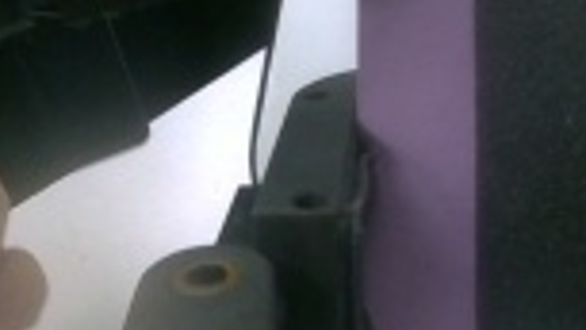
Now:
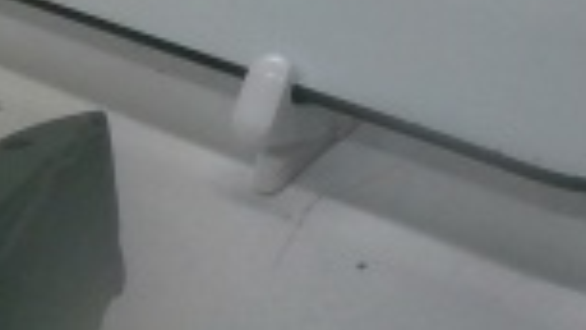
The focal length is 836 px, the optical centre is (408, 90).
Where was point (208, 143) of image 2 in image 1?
out of view
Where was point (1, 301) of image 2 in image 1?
on the gripper
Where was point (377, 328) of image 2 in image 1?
out of view
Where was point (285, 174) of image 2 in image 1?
out of view
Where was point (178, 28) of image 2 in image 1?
out of view
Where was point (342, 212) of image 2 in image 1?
out of view
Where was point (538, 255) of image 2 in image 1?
out of view
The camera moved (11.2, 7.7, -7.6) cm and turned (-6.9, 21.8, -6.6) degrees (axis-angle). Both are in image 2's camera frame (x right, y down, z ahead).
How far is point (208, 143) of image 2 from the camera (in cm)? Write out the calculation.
Match in image 1: out of view, so can't triangulate
Depth by eye ≈ 23.5 cm
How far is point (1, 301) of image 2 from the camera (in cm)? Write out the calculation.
Match in image 1: it moves with the camera, so can't triangulate
Depth by eye ≈ 7.0 cm
